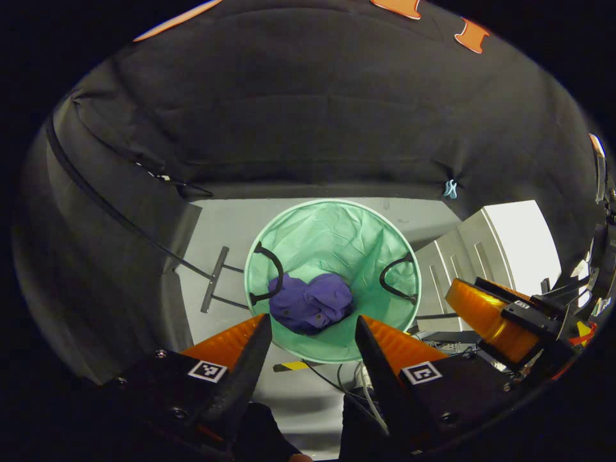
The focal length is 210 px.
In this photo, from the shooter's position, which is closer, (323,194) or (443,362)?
(443,362)

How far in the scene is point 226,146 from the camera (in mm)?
339

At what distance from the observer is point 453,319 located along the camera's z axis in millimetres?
222

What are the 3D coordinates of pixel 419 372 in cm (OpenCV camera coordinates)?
(4.7, 6.9, 5.7)

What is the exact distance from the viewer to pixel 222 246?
1.404ft

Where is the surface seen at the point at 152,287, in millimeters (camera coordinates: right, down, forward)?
(-329, 132, 323)

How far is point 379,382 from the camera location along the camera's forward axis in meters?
0.075

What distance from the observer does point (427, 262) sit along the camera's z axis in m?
0.314

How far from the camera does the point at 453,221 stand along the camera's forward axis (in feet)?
1.715

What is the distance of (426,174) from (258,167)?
0.424 meters

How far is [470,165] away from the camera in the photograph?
0.424m

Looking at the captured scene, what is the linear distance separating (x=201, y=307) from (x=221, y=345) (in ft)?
1.097

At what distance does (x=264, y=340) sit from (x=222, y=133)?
364mm

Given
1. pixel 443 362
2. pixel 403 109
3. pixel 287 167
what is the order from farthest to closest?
pixel 287 167, pixel 403 109, pixel 443 362

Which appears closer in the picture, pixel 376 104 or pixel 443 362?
pixel 443 362

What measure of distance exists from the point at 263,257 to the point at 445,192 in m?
0.593

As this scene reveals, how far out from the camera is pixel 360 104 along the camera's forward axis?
28.4cm

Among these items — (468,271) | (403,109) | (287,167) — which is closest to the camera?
(468,271)

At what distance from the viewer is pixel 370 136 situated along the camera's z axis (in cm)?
35.6

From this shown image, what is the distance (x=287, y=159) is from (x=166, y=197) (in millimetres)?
284

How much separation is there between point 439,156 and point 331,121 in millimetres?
301

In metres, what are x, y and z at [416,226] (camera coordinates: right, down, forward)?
(0.292, -0.014, 0.497)

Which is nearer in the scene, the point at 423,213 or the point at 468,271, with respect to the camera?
the point at 468,271
